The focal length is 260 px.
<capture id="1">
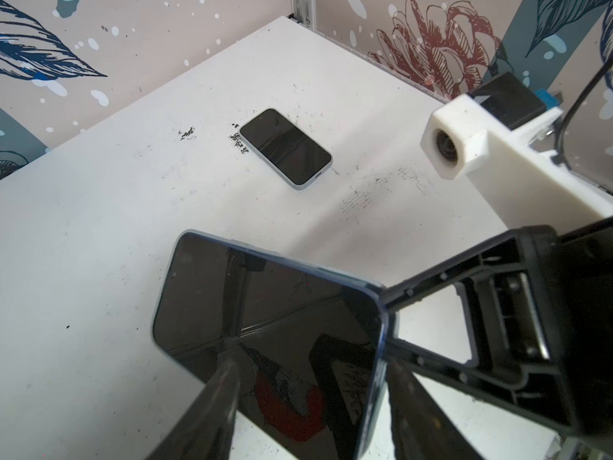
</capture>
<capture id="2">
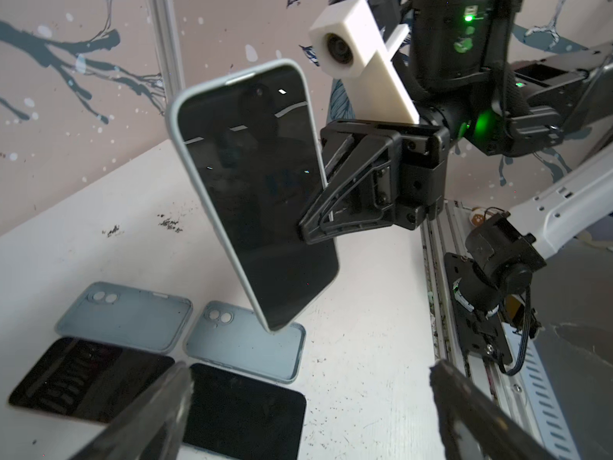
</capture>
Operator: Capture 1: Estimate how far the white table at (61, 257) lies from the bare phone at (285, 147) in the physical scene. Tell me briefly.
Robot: Around 32.8 cm, point to point.
